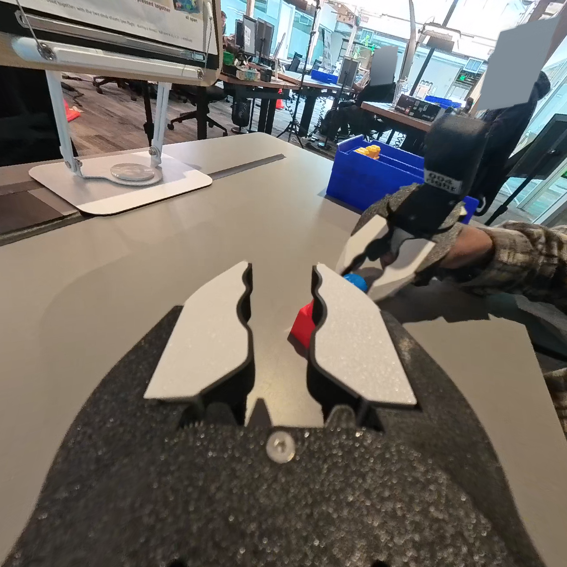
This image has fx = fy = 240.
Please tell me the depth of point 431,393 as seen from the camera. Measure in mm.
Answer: 65
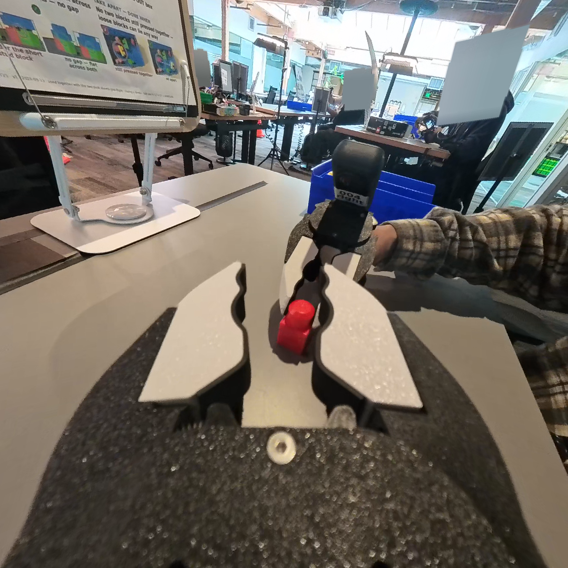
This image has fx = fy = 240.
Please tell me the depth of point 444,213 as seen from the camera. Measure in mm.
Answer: 347
